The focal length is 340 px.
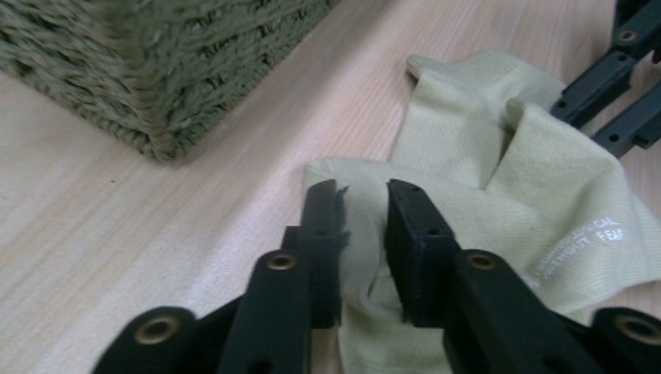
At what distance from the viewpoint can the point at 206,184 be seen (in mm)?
116

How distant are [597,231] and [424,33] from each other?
13.5 centimetres

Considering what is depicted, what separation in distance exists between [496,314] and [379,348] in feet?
0.132

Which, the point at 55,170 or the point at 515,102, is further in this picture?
the point at 515,102

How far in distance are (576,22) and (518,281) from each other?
9.76 inches

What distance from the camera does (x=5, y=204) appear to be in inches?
3.92

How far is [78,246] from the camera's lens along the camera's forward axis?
9.8cm

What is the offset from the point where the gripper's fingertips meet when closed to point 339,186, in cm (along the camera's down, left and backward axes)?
(-0.8, 0.7, 0.9)

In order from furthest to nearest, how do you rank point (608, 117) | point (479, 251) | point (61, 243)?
point (608, 117) → point (61, 243) → point (479, 251)

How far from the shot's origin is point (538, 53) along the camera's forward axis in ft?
0.655

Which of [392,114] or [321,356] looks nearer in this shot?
[321,356]

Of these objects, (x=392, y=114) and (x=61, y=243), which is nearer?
(x=61, y=243)

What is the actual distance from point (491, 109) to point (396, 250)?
0.352 feet

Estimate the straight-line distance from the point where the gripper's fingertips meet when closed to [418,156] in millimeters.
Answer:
43

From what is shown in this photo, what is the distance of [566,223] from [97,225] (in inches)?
5.60

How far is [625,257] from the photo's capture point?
90mm

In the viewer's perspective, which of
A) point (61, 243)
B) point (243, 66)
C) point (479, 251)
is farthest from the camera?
point (243, 66)

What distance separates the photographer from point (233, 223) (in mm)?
112

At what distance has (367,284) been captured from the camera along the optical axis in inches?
3.55

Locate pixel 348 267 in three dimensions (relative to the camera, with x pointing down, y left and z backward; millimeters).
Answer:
(22, -5, -91)

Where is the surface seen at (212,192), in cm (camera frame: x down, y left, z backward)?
(0.2, 4.0, -11.5)

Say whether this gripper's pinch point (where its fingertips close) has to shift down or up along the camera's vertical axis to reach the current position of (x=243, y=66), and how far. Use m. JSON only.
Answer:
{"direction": "up", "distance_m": 0.052}

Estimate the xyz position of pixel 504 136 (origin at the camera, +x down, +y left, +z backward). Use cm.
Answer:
(-2.2, -7.6, -14.8)

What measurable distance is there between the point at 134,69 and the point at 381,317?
8.6 centimetres

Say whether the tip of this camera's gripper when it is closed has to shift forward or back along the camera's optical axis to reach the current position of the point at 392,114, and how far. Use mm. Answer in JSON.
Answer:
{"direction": "forward", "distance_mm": 37}

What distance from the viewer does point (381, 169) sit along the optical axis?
11.2cm

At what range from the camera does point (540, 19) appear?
21.9 centimetres
